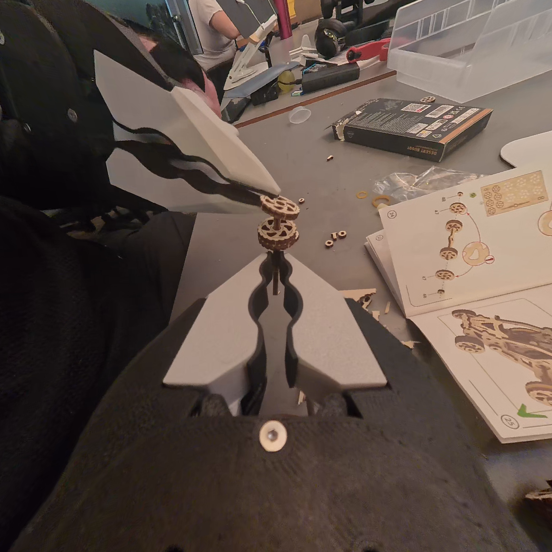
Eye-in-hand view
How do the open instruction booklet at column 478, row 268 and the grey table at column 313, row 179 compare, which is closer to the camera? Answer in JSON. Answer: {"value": "open instruction booklet"}
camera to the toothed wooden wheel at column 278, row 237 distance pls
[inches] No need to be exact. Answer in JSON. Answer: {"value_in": 5}
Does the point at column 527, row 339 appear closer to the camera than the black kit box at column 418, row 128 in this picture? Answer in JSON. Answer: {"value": true}
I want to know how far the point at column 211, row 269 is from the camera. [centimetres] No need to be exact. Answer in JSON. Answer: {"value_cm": 28}
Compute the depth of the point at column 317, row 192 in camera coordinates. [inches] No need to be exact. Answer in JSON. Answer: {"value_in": 13}
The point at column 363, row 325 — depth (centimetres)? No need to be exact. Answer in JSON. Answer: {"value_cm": 8}
